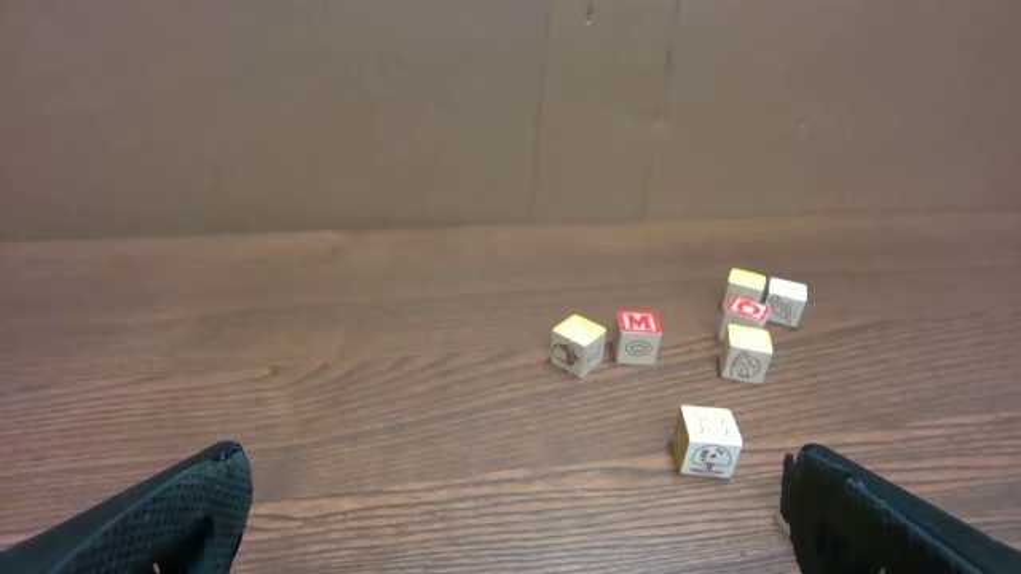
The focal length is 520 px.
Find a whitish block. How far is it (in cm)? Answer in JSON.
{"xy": [707, 440], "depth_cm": 29.5}
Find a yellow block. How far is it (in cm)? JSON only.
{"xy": [579, 329], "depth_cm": 38.3}
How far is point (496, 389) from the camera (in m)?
0.369
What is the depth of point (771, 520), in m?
0.089
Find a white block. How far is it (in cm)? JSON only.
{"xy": [745, 353], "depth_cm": 37.5}
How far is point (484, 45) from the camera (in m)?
0.539
